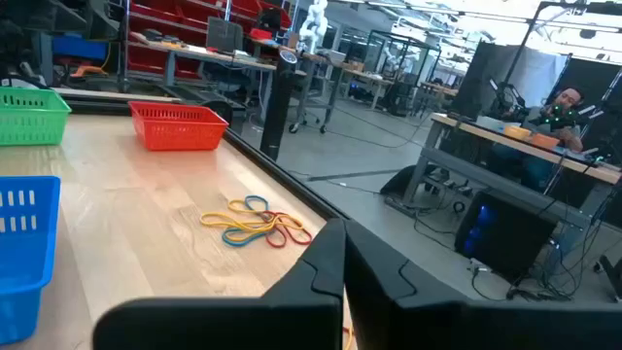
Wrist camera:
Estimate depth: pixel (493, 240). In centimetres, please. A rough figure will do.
approximately 220 cm
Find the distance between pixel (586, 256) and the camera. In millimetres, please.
approximately 2543 mm
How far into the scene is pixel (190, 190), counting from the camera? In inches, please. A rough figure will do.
approximately 18 in
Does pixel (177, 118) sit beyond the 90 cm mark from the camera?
no
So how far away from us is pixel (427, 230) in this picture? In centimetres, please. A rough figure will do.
approximately 253 cm
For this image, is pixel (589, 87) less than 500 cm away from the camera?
yes
